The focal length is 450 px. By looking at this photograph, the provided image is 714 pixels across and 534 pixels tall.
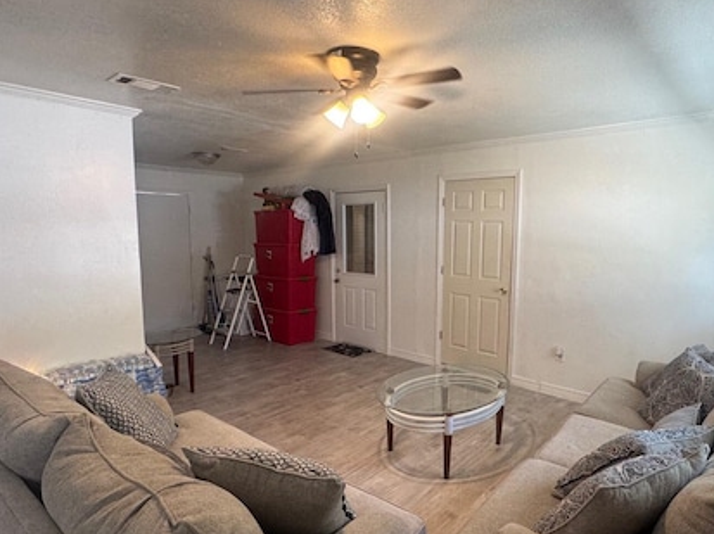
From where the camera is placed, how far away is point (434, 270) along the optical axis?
4558 millimetres

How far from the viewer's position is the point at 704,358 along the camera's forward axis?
7.68 ft

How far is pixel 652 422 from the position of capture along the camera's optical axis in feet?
7.21

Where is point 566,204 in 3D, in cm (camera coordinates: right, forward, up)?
(177, 357, 52)

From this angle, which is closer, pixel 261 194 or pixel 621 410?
pixel 621 410

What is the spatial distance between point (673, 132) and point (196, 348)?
527 cm

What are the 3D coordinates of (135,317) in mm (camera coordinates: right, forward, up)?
(-1568, 3409, -369)

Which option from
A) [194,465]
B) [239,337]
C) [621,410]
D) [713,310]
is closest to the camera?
[194,465]

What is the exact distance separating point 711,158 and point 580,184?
0.89 meters

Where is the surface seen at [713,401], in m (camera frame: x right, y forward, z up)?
(1.64, 1.88, -0.62)

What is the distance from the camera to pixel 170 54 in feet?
7.32

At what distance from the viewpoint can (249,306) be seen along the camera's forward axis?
242 inches

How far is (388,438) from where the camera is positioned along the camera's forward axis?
2.82 metres

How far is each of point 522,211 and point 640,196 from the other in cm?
93

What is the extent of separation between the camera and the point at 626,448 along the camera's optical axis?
1298mm

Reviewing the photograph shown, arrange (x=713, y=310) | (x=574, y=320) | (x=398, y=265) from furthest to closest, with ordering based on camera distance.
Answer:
1. (x=398, y=265)
2. (x=574, y=320)
3. (x=713, y=310)

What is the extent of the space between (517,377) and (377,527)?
3.06m

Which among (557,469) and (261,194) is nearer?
(557,469)

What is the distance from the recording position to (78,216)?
3.12m

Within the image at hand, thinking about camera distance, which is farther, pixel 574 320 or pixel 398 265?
pixel 398 265

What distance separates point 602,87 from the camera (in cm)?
245

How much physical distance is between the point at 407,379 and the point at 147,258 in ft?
13.9

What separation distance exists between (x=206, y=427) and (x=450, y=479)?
1355 millimetres
